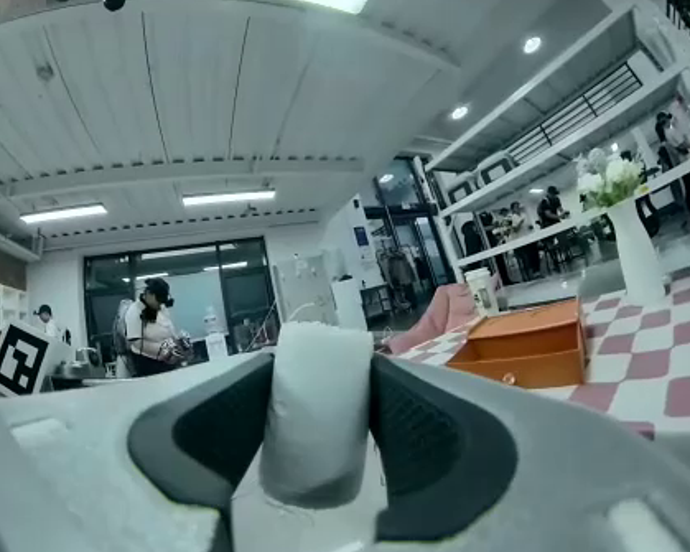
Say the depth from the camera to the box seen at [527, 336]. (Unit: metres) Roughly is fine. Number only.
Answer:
0.5
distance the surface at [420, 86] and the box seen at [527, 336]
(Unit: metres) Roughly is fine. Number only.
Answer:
2.9
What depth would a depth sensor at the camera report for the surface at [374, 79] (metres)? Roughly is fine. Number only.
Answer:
2.0
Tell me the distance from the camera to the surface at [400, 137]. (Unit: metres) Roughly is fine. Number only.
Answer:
2.9
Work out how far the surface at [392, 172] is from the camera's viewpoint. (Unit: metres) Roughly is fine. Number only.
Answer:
6.7
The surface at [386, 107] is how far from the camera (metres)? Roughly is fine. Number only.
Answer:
2.5
